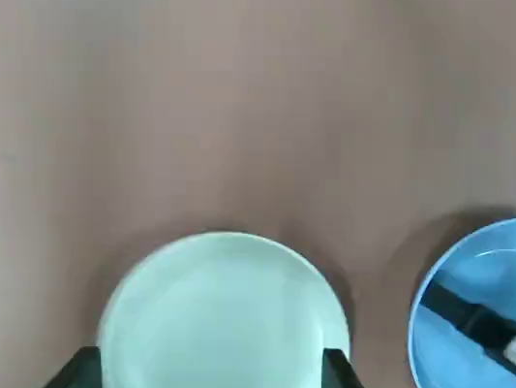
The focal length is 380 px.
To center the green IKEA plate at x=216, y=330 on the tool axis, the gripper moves 1 centimetre to the left and 6 centimetres down.
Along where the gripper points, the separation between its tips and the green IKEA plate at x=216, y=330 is 16 centimetres.
